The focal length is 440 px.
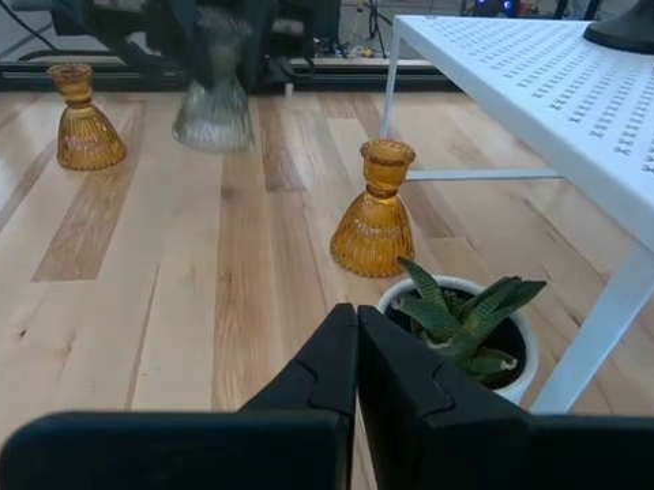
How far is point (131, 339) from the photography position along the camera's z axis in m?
0.273

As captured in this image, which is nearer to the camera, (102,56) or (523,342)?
(523,342)

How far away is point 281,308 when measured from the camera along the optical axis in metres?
0.305

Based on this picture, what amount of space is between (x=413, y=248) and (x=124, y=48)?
49.2cm

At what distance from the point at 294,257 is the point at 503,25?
259mm

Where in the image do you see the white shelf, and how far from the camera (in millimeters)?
(586,116), 208 millimeters

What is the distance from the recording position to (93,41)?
751 millimetres

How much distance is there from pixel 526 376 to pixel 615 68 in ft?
0.721

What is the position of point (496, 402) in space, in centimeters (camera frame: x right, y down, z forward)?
(2.4, 2.2, 6.2)

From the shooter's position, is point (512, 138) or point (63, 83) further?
point (512, 138)

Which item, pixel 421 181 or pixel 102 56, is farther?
pixel 102 56

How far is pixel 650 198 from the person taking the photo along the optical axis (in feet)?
0.481

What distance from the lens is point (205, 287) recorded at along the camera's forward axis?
1.037 feet

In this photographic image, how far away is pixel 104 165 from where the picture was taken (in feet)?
1.449

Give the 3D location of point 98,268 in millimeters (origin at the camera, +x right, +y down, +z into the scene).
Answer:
(-170, 18, 323)

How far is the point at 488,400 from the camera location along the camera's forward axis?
6.2cm

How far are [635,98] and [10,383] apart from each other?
37.6 cm

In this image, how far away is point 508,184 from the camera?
0.473 m
